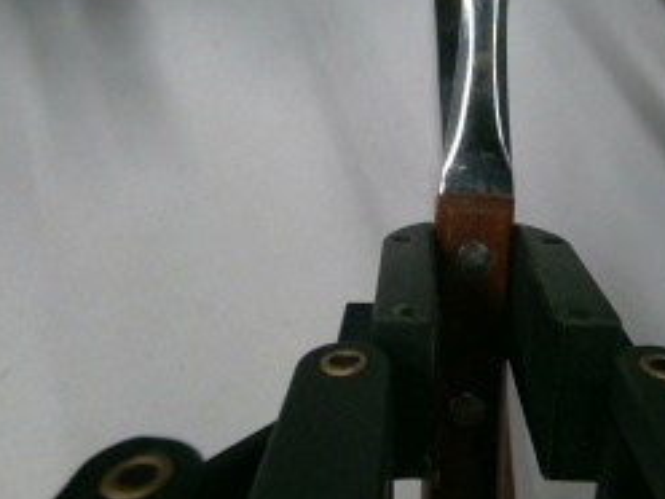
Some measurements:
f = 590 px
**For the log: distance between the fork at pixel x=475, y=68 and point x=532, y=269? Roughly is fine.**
Going straight from the fork at pixel x=475, y=68 to point x=532, y=269 covers 3 cm.

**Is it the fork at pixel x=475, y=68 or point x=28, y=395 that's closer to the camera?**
From the camera's viewpoint, the closer of the fork at pixel x=475, y=68 and point x=28, y=395 is the fork at pixel x=475, y=68.

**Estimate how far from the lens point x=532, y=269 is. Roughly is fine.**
Point x=532, y=269 appears at a camera distance of 8 cm.

